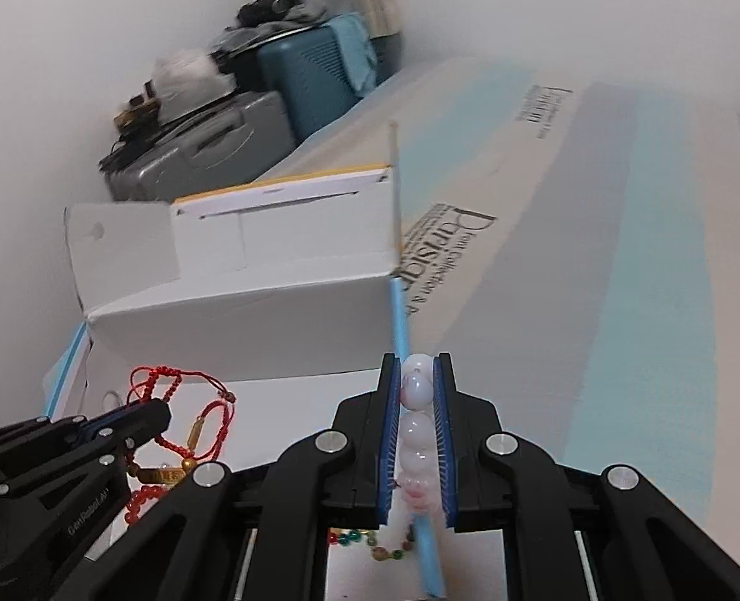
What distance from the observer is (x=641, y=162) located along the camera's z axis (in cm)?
58.0

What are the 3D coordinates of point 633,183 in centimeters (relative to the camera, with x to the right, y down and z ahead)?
(44.8, -19.6, 54.2)

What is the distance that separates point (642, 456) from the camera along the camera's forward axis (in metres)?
0.26

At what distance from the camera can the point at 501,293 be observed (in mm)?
433

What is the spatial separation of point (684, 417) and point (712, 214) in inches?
16.07

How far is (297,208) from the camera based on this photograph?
528 mm

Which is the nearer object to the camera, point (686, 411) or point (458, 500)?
point (458, 500)

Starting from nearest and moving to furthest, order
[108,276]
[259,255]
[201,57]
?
[108,276] < [259,255] < [201,57]

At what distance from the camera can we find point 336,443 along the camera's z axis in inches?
3.03

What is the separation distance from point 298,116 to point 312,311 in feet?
2.59

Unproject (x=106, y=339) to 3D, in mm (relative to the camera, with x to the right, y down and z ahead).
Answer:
(-293, 48, 363)

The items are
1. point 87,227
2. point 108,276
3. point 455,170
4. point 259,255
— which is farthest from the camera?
point 455,170

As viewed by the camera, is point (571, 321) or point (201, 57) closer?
point (571, 321)

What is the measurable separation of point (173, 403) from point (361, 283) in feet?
0.88

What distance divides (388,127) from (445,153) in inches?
7.46

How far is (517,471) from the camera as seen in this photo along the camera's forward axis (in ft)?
0.21

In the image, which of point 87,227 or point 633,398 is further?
point 87,227

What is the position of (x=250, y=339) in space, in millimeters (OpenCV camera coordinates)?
(-113, 37, 357)

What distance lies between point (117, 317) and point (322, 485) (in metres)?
0.37

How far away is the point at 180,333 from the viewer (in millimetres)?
354

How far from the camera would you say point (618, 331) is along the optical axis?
0.36 metres

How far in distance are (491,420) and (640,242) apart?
0.51 m

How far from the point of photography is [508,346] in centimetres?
37.7
